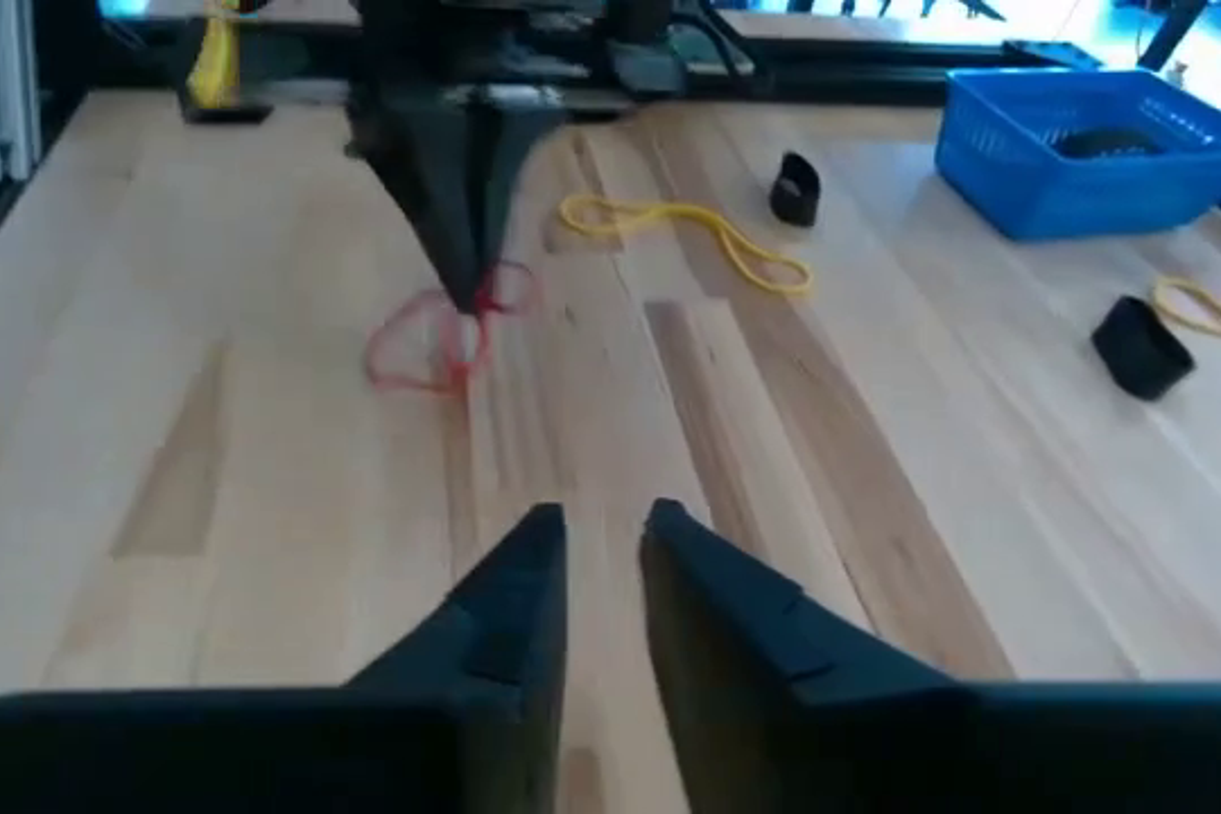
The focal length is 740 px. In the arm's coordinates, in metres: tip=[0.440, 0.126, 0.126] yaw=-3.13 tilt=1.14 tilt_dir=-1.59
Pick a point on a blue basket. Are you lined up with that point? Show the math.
Blue basket: at (1050, 195)
Spot straight below the gripper: (554, 809)
Offset right in the picture ≈ 0.272 m
Offset up in the picture ≈ 0.299 m
Picture right, in the arm's axes = (cos(yaw), sin(yaw)) = (cos(-3.13), sin(-3.13)) = (-1.000, -0.012)
Picture up, in the arm's axes = (-sin(yaw), cos(yaw)) = (0.012, -1.000)
Move = offset right * picture right + offset up * picture up = 0.272 * (-1.000, -0.012) + 0.299 * (0.012, -1.000) = (-0.268, -0.302) m
Goal = tip + move = (0.440, 0.126) + (-0.268, -0.302) = (0.172, -0.176) m
Distance to move = sqrt((-0.268)^2 + (-0.302)^2) = 0.404 m
Lined up (within 0.02 m)? 0.404 >= 0.02, so no
